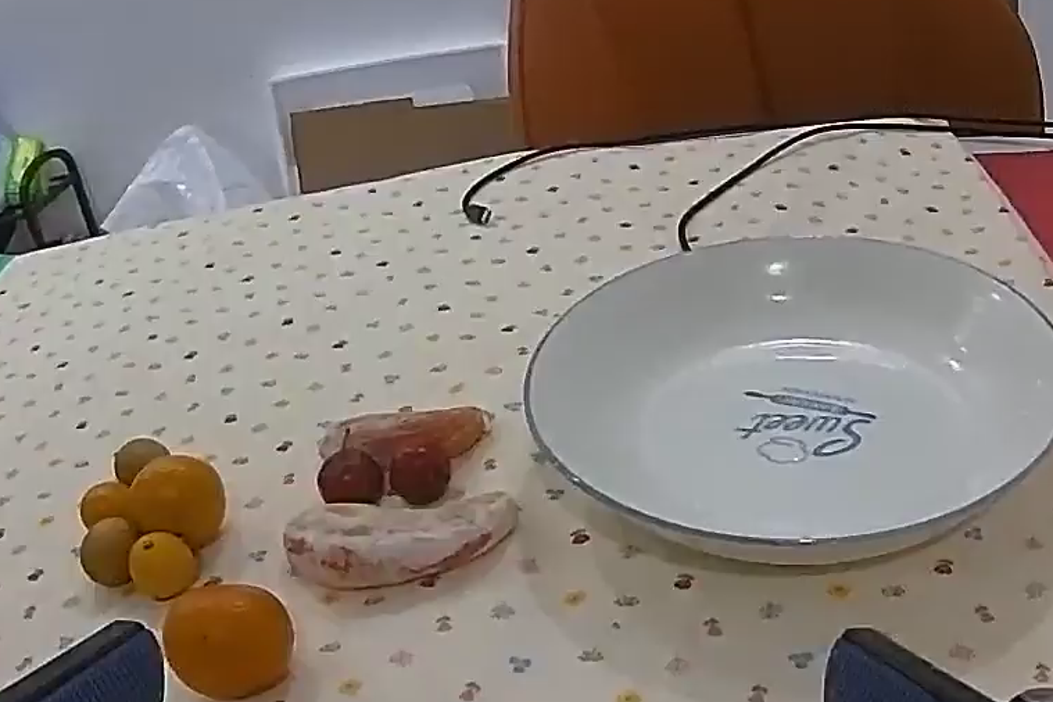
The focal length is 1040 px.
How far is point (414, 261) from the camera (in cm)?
60.0
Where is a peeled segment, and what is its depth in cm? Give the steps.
Pixel: (339, 543)
Opposite edges: (285, 552), (508, 534)
Span in pixels = √((508 − 285)² + (552 − 534)²) = 224 px
Real span ≈ 8.3 cm
Depth = focal length × real span / span in pixels = 1040 × 8.3 / 224 = 38.5 cm
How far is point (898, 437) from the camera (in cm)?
38.1
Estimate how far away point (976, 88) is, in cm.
79.7
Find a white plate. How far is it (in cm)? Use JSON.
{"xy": [763, 398], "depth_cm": 42.0}
